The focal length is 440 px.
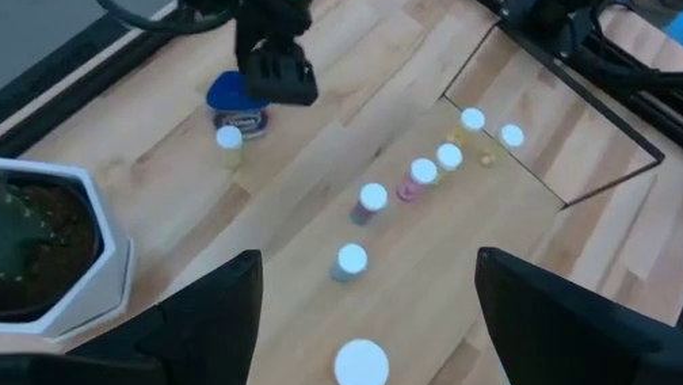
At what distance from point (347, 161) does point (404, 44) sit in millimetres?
211

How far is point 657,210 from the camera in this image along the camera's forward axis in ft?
2.006

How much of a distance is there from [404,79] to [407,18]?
109mm

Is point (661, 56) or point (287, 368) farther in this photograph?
point (661, 56)

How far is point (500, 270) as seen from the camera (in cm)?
9.4

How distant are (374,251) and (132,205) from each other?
10.70 inches

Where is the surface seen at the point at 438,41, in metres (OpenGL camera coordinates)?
(0.142, 0.222, -0.646)

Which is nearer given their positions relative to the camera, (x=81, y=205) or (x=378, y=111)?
(x=81, y=205)

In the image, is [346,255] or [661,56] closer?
[346,255]

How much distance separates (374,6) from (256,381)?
52.7 cm

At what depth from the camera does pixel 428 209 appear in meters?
0.497

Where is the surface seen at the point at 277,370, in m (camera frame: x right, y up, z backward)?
(-0.060, -0.167, -0.408)

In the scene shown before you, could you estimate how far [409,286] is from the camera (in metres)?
0.461

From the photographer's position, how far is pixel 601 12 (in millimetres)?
675

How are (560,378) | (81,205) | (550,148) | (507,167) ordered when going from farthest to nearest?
(550,148), (507,167), (81,205), (560,378)

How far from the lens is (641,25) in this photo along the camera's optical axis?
2.423 feet

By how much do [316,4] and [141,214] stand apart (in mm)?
379

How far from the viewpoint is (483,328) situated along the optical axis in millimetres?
506

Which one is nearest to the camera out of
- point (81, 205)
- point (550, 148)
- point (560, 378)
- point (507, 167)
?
point (560, 378)

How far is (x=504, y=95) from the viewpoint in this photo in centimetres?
63.2

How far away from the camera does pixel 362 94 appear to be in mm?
588

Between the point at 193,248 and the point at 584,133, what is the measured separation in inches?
21.85

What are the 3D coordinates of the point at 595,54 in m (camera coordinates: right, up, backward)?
(0.388, 0.210, -0.675)
